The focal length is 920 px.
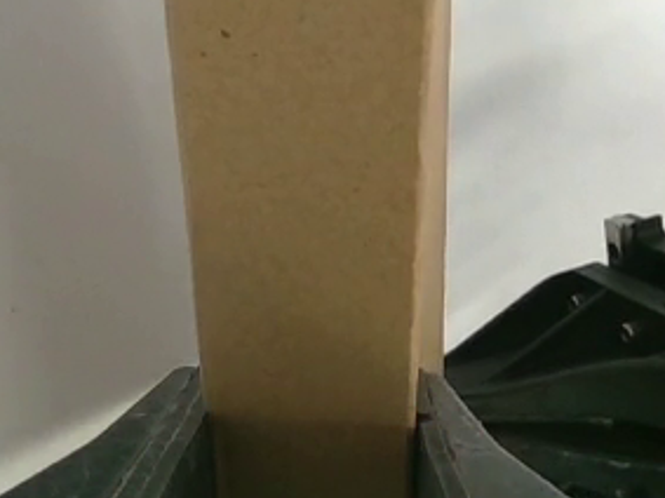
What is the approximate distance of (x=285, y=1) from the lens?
10.0 cm

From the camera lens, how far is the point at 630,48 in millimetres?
550

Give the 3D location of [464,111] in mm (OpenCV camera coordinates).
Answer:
(59, -61, 415)

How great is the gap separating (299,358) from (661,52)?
0.536 metres

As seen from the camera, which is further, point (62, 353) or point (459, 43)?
point (459, 43)

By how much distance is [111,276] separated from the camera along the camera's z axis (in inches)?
10.90

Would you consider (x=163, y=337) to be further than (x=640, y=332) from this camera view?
Yes

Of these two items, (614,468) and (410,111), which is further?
(614,468)

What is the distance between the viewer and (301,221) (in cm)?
11.0

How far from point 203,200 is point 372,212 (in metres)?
0.020

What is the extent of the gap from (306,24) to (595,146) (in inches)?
18.34

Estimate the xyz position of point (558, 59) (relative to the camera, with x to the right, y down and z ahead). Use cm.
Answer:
(11.7, -9.7, 47.7)

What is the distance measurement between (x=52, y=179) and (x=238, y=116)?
163mm

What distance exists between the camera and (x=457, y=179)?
0.423 m

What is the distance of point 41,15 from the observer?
0.795 ft

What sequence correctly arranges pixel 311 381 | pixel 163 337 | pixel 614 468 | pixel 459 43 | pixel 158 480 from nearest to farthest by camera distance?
pixel 158 480, pixel 311 381, pixel 614 468, pixel 163 337, pixel 459 43

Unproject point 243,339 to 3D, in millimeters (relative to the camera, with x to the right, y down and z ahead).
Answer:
(-11, 12, 118)

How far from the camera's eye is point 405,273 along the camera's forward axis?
11.1cm

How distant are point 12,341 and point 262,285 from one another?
0.533ft

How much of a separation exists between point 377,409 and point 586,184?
447 mm

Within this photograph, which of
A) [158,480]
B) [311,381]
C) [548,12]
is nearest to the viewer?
[158,480]

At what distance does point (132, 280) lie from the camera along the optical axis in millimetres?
284

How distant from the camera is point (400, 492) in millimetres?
125
